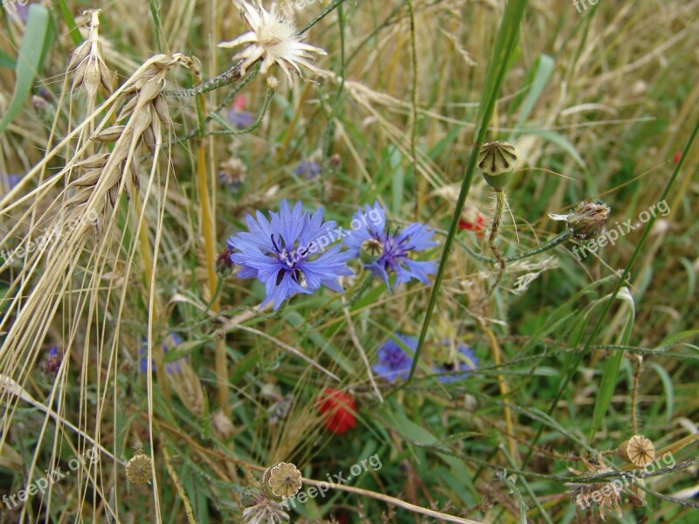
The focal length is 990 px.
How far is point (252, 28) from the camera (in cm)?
30.6
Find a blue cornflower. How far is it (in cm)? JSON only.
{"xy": [289, 253], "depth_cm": 34.0}
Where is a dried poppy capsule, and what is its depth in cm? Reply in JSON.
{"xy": [497, 162], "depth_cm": 31.0}
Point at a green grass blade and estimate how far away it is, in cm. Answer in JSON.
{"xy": [612, 368], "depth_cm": 37.2}
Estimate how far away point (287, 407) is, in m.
0.402
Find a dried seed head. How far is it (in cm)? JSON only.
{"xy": [90, 61], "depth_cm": 30.9}
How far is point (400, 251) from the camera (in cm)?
37.5
